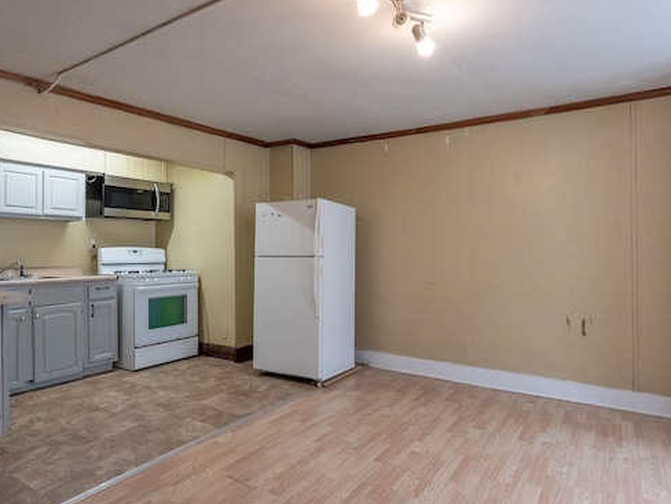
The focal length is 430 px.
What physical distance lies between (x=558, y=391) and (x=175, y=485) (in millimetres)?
3016

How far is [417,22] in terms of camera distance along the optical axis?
2.27m

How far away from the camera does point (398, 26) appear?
2.09 metres

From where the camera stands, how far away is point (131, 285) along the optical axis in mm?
4267

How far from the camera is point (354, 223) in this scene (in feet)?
14.5

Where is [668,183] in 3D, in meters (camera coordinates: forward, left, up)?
(3.28, -2.42, 0.50)

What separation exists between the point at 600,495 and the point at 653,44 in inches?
97.8

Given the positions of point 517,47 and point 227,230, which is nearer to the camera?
point 517,47

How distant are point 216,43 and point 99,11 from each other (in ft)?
2.01

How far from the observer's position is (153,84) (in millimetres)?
3070

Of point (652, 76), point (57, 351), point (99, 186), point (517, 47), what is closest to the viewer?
point (517, 47)

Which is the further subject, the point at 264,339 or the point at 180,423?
the point at 264,339

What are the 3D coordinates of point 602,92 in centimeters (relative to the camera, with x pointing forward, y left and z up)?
(334, -200, 119)

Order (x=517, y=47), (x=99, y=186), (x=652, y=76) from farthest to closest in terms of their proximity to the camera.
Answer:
1. (x=99, y=186)
2. (x=652, y=76)
3. (x=517, y=47)

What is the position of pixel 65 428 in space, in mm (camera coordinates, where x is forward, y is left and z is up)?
(2816, 1803, -1176)

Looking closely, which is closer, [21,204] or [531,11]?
[531,11]

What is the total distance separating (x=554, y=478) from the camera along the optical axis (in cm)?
239

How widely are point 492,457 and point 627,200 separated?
2213 mm

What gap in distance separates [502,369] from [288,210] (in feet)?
7.79

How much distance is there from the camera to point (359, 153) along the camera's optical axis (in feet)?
15.3

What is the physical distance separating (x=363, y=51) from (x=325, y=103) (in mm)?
977

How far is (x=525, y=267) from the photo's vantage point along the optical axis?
3800 mm

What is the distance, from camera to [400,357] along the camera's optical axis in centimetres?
439
